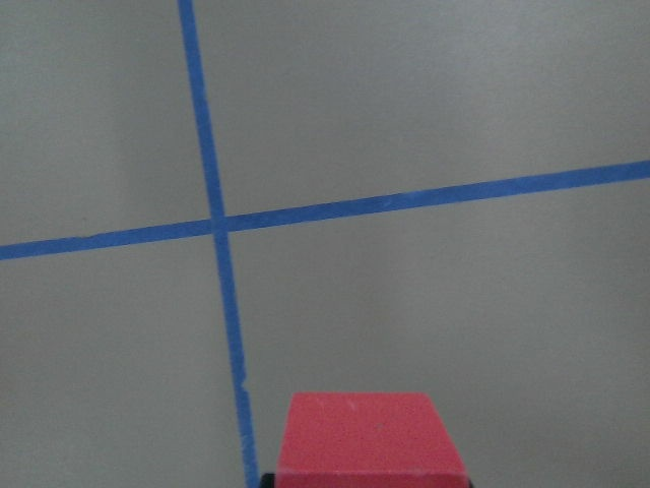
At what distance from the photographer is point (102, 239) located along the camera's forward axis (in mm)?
321

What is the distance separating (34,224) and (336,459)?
0.992 ft

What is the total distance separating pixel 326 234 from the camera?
0.970ft

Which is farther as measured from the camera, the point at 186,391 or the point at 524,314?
the point at 186,391

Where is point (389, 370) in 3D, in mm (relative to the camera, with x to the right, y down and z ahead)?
(40, 80, 291)

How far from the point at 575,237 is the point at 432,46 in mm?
141

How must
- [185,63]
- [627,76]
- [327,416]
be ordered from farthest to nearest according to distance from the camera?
[185,63] > [627,76] > [327,416]

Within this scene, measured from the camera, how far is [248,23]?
0.989 ft

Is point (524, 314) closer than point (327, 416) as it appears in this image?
No

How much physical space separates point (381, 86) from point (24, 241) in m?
0.269

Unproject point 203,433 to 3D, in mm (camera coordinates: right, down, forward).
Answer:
(-81, 128, 313)

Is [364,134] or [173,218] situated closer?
[364,134]

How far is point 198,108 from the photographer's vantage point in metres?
0.307

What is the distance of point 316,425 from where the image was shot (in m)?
0.140

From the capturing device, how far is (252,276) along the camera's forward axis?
0.304m

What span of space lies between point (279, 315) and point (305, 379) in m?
0.044

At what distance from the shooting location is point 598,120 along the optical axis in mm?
267

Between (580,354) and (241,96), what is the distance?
0.853 feet

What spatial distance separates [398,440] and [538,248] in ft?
0.609

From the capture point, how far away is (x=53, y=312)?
330 mm

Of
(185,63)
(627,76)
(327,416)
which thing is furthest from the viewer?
(185,63)

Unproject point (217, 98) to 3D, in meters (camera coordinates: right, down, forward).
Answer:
(-0.070, -0.094, 0.306)

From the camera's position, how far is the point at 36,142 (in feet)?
1.080
